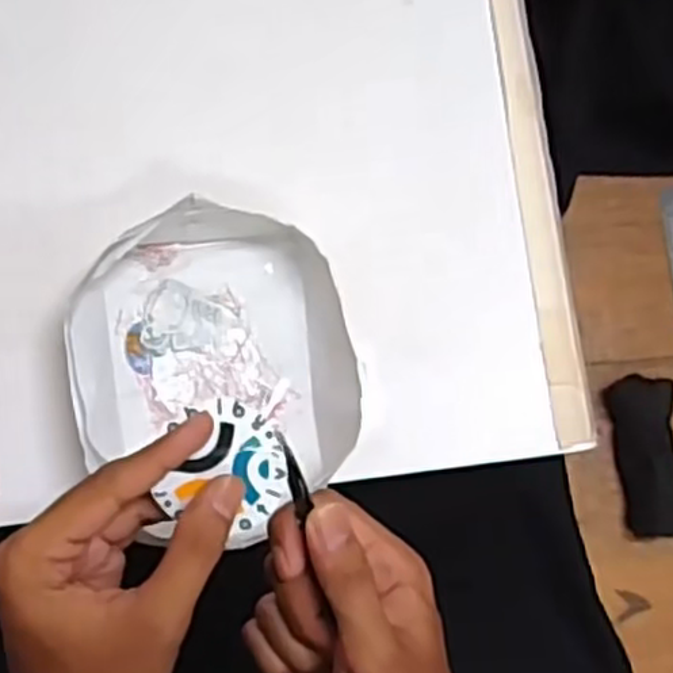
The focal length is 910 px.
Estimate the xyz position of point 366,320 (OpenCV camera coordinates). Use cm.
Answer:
(1.7, -0.9, 58.8)

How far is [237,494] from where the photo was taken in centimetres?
35.9

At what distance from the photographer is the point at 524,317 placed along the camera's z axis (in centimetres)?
60.1

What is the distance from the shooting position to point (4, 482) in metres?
0.524

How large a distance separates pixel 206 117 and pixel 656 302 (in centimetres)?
42.2

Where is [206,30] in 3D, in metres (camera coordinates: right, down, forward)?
(-0.087, -0.197, 0.606)

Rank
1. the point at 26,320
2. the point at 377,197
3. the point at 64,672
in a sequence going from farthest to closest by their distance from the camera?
the point at 377,197, the point at 26,320, the point at 64,672

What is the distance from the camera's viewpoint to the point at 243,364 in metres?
0.555

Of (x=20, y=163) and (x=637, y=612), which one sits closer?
(x=20, y=163)

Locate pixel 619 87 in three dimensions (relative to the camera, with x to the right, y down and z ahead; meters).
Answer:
(0.212, -0.188, 0.754)

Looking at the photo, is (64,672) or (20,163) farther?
(20,163)

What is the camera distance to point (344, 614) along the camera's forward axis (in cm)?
36.2

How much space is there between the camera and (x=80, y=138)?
573 mm

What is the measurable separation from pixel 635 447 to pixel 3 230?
1.685ft

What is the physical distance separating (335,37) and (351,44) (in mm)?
11

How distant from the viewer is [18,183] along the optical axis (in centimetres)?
55.9

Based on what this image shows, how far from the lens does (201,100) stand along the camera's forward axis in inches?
23.49

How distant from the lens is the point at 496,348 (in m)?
0.595

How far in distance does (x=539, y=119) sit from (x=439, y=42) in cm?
8.3

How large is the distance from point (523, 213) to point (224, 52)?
0.719 ft

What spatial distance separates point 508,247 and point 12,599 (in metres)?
0.394

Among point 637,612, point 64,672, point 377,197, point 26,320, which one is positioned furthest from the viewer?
point 637,612
